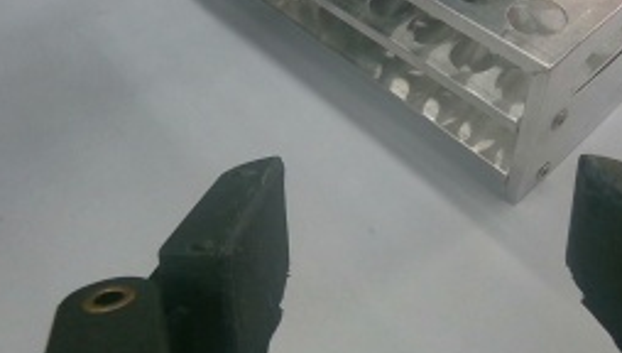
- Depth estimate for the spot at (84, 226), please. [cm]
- ~23.8 cm
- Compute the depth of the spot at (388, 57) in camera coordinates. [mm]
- ~234 mm
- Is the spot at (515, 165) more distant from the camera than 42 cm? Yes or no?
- no
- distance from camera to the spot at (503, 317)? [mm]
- ~181 mm
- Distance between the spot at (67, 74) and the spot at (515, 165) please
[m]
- ~0.233 m
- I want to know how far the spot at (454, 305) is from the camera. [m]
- ~0.187 m
